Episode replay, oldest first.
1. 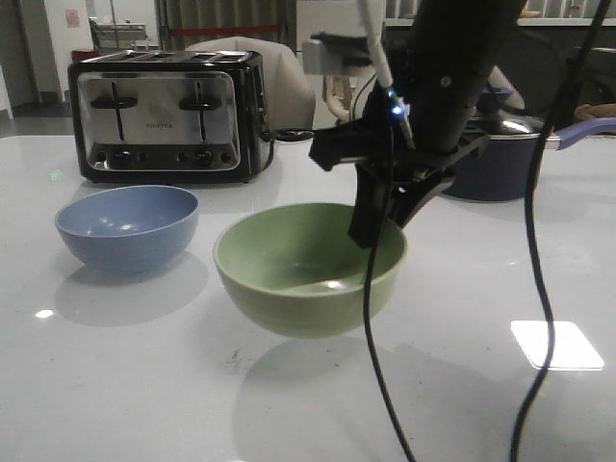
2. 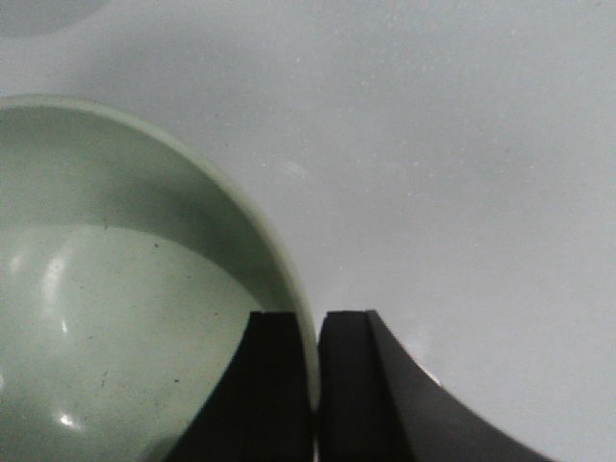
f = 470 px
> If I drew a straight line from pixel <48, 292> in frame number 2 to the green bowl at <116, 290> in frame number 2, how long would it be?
Roughly 2.2 cm
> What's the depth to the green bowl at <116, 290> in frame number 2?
Roughly 15.8 cm
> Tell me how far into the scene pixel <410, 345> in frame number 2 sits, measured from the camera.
Roughly 20.1 cm
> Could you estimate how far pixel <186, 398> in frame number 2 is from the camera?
Roughly 15.6 cm
